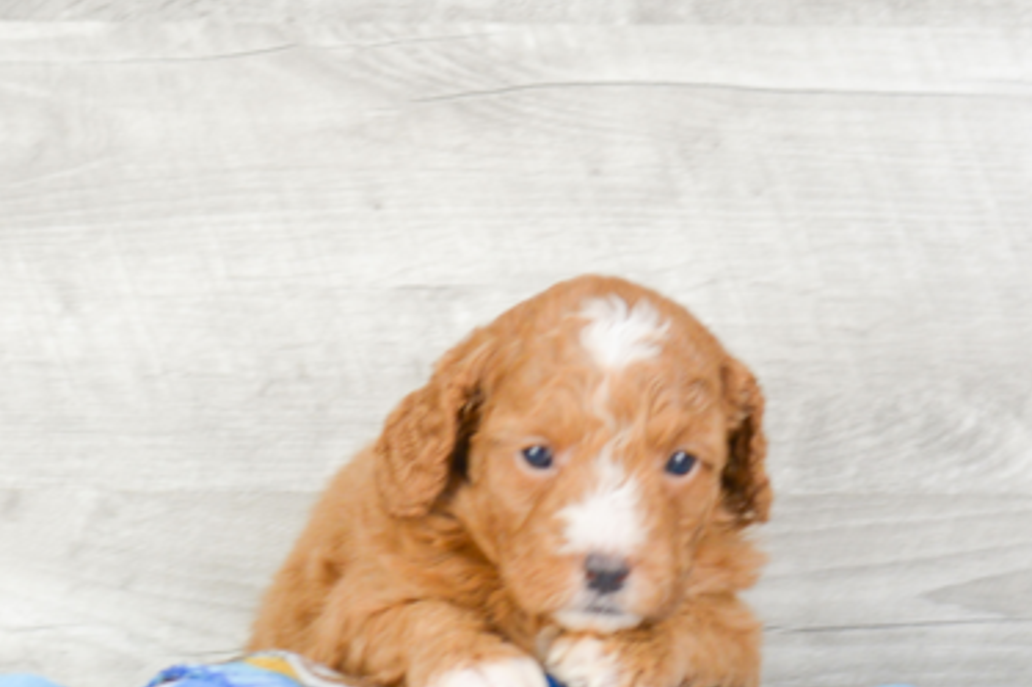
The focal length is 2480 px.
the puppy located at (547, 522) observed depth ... 65 cm
